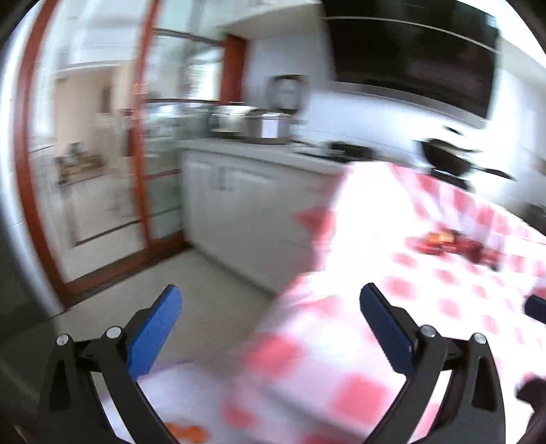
[request] What distance is the spot at column 117, row 145 from the camera at in millimetres? Leave out the unit.
[reply] 1016
[request] What distance is the red-and-white checked tablecloth at column 430, row 311 from the camera at in millimetres? Leave out the unit.
[reply] 264
[request] What distance is the spot at column 312, row 177 from the camera at in millimetres? Leave out the unit.
[reply] 748
[request] What distance is the spot at column 231, row 125 from the camera at in millimetres? Leave out the unit.
[reply] 1183
[request] What distance is the spot at column 145, row 203 from the camera at in millimetres? Leave out the unit.
[reply] 1236
[request] What distance is the spot at column 100, row 295 from the camera at in millimetres? Leave out the unit.
[reply] 944
[request] Could you tell me how far apart the spot at column 312, row 177 and the red-and-white checked tablecloth at column 430, row 311 really are in millimetres? Leave out the unit.
[reply] 585
[request] please estimate depth for the spot at column 433, row 289
(Unit: millimetres) Leave out the unit.
[reply] 315
